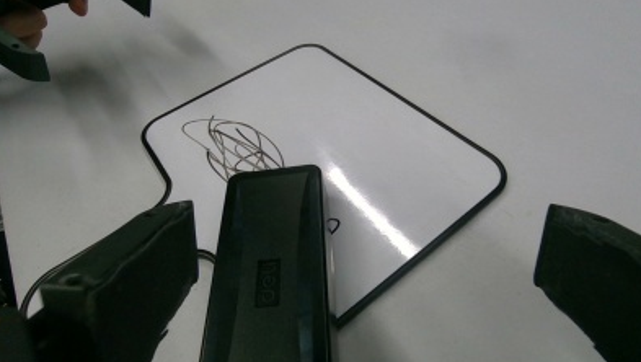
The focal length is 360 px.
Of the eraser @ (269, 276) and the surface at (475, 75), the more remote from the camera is the surface at (475, 75).
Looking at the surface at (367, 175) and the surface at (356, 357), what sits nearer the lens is the surface at (356, 357).
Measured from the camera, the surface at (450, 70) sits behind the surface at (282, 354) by fourteen centimetres.
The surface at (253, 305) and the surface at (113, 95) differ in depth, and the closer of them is the surface at (253, 305).
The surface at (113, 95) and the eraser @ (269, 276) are twenty-five centimetres apart.
